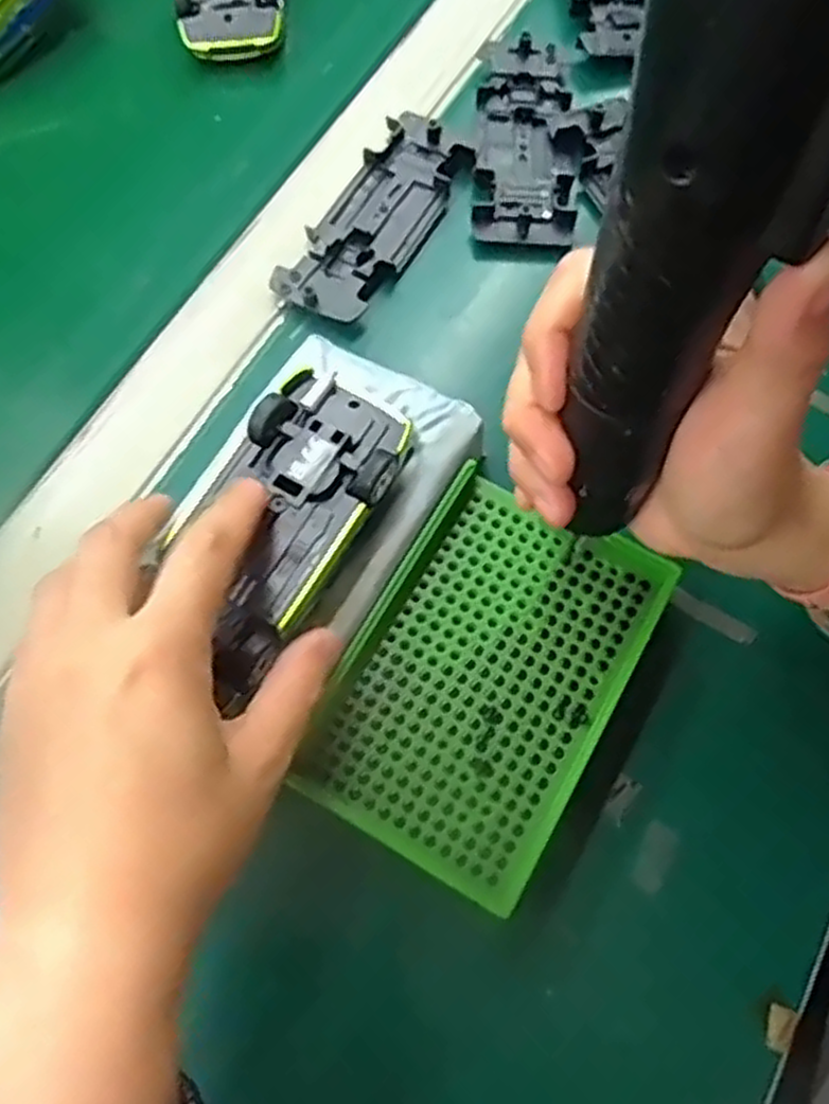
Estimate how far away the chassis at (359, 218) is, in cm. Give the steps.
Edges: (442, 126), (303, 310)
Physical size ≈ 10.8 cm
Size in pixels = √((442 − 303)² + (310 − 126)²) = 231 px
Focal length ≈ 830 px
Distance from the camera = focal length × physical size / size in pixels = 830 × 10.8 / 231 = 38.8 cm
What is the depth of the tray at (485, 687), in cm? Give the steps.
Edges: (620, 534), (444, 885)
Physical size ≈ 14.4 cm
Size in pixels = √((620 − 444)² + (885 − 534)²) = 393 px
Distance from the camera = focal length × physical size / size in pixels = 830 × 14.4 / 393 = 30.4 cm
